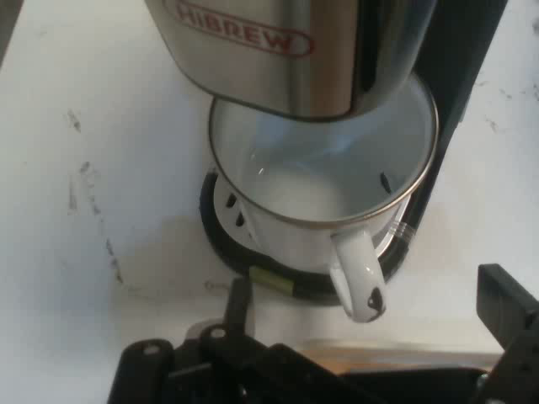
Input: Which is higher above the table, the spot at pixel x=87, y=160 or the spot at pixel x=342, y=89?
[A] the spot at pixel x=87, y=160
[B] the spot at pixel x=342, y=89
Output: [B] the spot at pixel x=342, y=89
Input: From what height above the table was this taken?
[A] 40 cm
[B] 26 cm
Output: [B] 26 cm
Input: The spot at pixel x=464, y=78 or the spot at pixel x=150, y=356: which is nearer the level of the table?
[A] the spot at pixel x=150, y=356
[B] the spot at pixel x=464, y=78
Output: [B] the spot at pixel x=464, y=78
